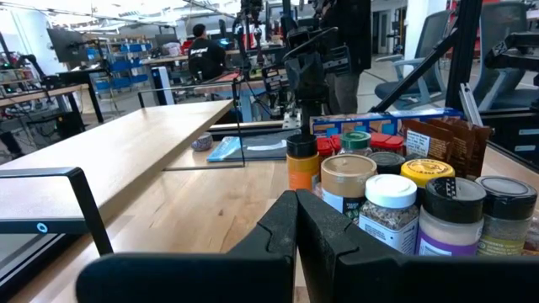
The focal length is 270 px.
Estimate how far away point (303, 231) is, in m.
0.088
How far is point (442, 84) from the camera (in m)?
1.756
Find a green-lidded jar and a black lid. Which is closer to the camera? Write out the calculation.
Green-lidded jar: pixel (354, 140), depth ≈ 37.5 cm
Black lid: pixel (511, 196), depth ≈ 22.5 cm
Compare the depths: 22.5 < 37.5
Answer: black lid
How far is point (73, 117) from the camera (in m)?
3.289
